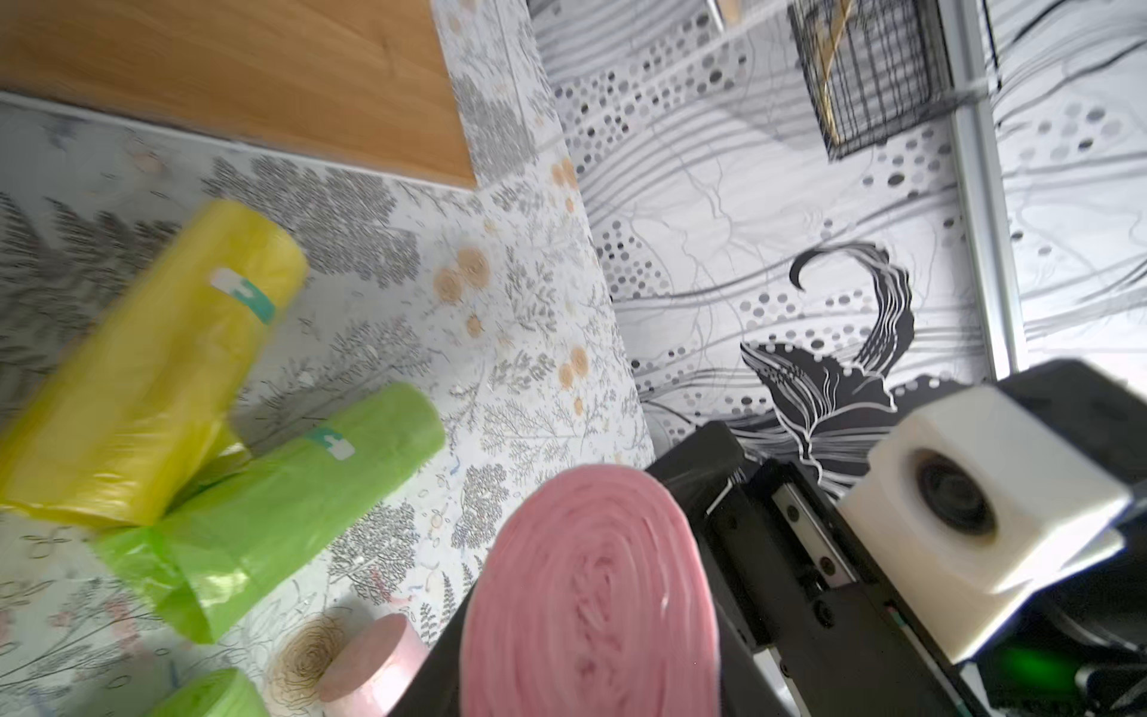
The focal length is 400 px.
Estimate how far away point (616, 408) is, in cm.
57.7
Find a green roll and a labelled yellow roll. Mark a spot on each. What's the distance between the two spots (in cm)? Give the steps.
Green roll: at (201, 563), depth ≈ 15.2 cm
Labelled yellow roll: at (121, 424), depth ≈ 14.4 cm
Offset in the image plane ≈ 5.4 cm
Depth offset = 15.2 − 14.4 = 0.8 cm
Total distance = √(offset in the image plane² + depth offset²) = √(5.4² + 0.8²) = 5.5 cm
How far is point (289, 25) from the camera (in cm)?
25.6
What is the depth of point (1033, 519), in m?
0.082
